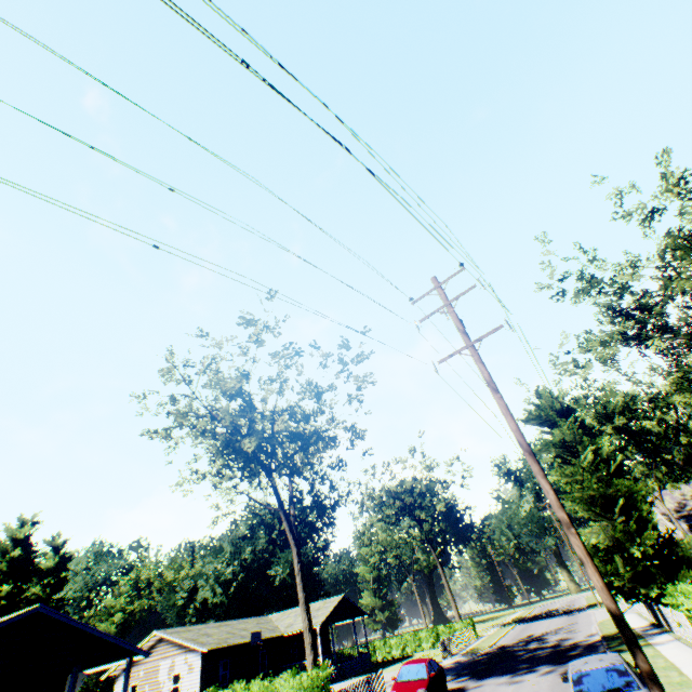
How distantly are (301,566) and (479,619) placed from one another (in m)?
78.6

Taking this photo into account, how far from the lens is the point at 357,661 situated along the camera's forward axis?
37188 millimetres

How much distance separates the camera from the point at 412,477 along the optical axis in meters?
47.2

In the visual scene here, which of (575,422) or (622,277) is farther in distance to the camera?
(575,422)

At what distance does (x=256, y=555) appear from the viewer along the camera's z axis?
55688 mm

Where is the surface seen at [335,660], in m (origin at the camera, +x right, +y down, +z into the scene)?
(-1.02, 31.12, 34.28)

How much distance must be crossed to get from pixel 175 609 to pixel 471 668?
48040 millimetres

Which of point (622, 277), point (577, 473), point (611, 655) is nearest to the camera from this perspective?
point (611, 655)

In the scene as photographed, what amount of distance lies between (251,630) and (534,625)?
30.8 metres

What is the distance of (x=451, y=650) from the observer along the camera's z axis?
31.8m

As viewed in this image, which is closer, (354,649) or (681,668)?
(681,668)

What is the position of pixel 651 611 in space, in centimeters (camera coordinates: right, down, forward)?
(1977, 1718, 2239)

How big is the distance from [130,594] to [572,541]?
103700 mm

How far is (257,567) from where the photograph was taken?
5356 cm

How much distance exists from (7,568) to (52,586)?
9615 mm

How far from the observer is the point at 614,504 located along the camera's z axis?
23.8 m

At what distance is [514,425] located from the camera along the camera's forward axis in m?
8.23

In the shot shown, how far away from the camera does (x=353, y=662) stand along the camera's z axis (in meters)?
36.3

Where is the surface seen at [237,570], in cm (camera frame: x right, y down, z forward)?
(-1571, 3244, 5003)

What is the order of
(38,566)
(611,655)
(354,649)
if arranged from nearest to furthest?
(611,655) → (354,649) → (38,566)

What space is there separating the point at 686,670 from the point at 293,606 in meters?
51.9

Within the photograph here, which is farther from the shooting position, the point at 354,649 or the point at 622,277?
the point at 354,649

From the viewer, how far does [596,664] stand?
888 cm
